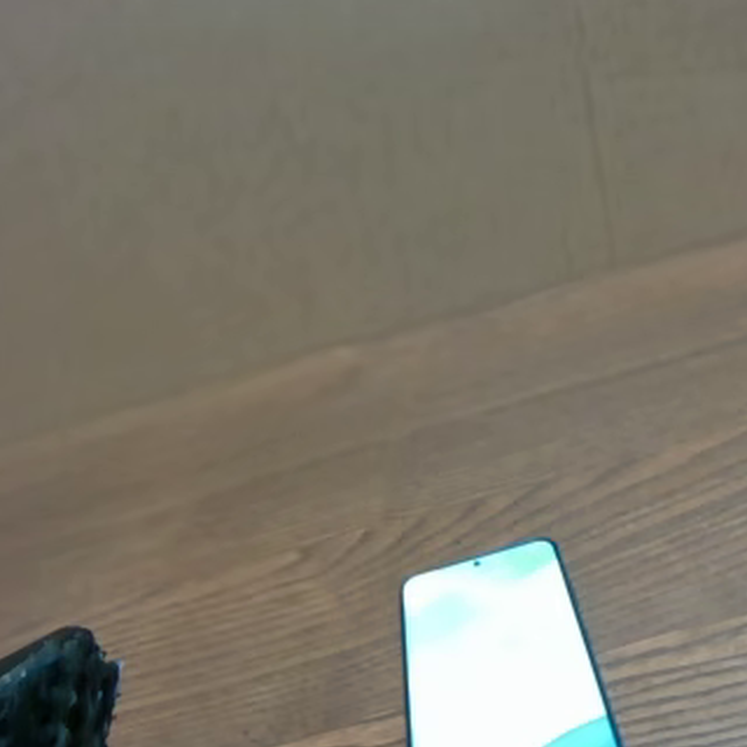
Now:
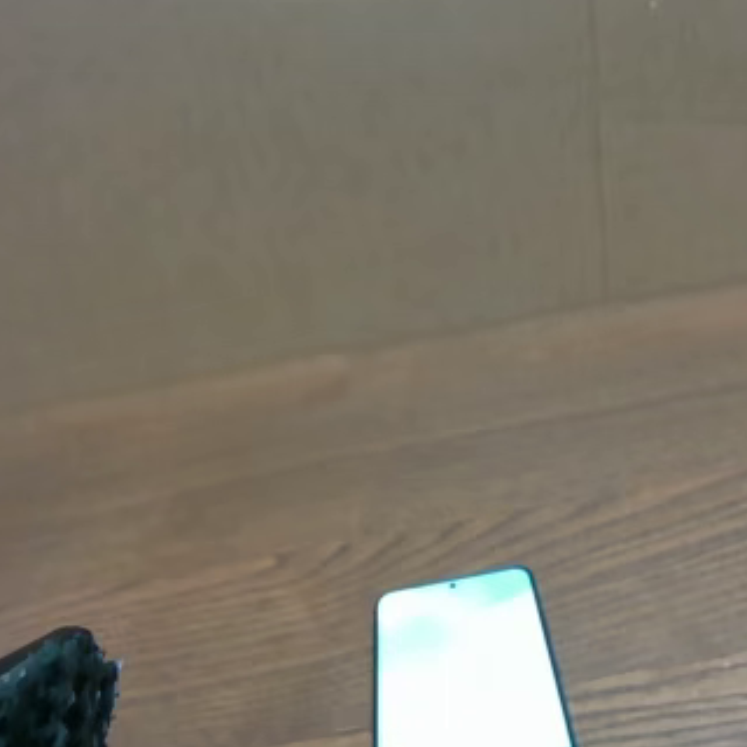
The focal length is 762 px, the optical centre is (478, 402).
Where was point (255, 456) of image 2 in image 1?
[273, 454]
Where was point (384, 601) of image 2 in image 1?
[409, 585]
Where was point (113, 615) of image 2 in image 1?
[144, 621]
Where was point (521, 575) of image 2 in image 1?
[545, 547]
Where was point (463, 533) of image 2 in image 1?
[484, 510]
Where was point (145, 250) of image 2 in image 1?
[148, 260]
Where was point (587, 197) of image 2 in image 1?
[584, 162]
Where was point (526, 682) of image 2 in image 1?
[557, 653]
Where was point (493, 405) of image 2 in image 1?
[507, 380]
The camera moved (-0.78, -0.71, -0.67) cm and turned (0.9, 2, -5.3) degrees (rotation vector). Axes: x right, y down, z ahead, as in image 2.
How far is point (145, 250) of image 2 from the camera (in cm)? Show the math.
Same point in image 1: (148, 260)
Lens distortion: small
Corrected for the turn = (148, 260) rotated by (-0.9, -2, 5.3) degrees = (131, 239)
Parallax in x = 131 - 145 = -14 px
Pixels from centre = 131 - 478 = -347 px
Depth = (focal length * move right - pixels from centre * move ahead) / parallax = (762 * (-0.78) - (-347) * (-0.67)) / (-14) = (-594.36 - 232.49) / (-14) = -826.85 / (-14) = 59.1 cm
